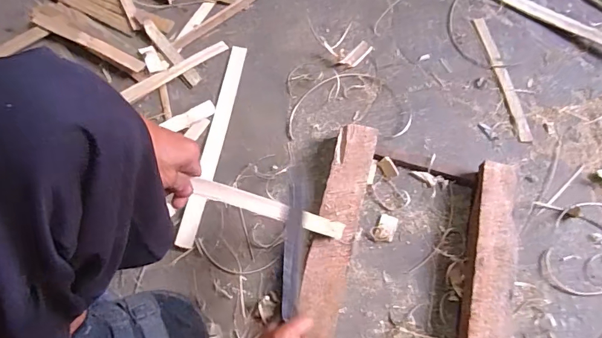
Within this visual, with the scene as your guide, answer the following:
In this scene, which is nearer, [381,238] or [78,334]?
[78,334]

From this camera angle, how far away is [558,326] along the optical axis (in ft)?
1.87

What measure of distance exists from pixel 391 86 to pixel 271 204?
348 millimetres

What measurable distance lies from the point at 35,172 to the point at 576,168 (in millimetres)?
738

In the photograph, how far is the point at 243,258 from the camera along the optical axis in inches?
23.35

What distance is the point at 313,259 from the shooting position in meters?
0.55

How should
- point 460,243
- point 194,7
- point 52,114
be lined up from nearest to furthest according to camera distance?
point 52,114 → point 460,243 → point 194,7

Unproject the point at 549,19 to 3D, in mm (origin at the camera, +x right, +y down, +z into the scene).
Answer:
(470, -284, 785)

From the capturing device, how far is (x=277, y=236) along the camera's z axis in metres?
0.60

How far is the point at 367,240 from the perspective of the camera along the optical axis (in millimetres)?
606

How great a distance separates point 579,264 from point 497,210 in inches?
6.12

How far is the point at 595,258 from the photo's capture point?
60.6 centimetres

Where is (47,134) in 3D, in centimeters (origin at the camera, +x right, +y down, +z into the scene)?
(-13.0, -1.7, 21.2)

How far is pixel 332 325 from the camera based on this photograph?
20.35 inches

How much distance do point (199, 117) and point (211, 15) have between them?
21.3cm

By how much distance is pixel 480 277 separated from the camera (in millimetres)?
542

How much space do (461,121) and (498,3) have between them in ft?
0.90

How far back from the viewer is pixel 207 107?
67.2 cm

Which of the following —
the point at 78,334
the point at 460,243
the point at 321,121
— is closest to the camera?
the point at 78,334

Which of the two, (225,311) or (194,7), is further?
(194,7)

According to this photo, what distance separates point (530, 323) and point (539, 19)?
0.55m

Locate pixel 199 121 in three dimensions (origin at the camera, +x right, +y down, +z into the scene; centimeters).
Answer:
(-16.3, -7.7, 66.4)

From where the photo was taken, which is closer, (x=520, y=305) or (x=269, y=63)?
(x=520, y=305)
